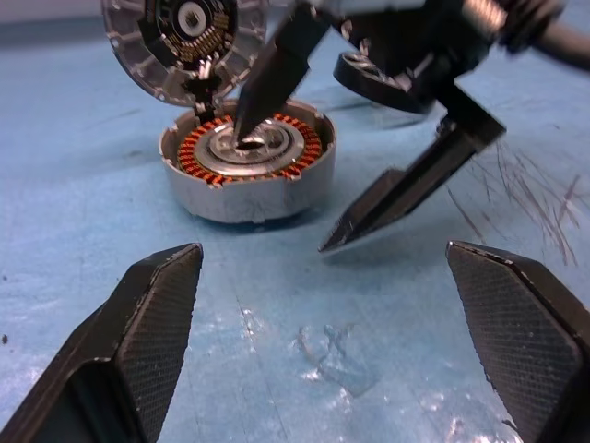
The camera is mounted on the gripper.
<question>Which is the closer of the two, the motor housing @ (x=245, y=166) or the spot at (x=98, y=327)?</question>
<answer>The spot at (x=98, y=327), it seems.</answer>
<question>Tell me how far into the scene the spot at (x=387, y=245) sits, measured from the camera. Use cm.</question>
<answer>17.9 cm, roughly.</answer>
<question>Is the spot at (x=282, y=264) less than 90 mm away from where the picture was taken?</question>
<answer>no</answer>
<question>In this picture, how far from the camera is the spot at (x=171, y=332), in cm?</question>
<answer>It's roughly 8.1 cm from the lens.</answer>
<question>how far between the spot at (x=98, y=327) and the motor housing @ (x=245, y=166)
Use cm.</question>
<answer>Estimated: 12.7 cm.</answer>
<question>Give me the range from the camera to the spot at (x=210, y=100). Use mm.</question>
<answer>Maybe 217 mm.</answer>
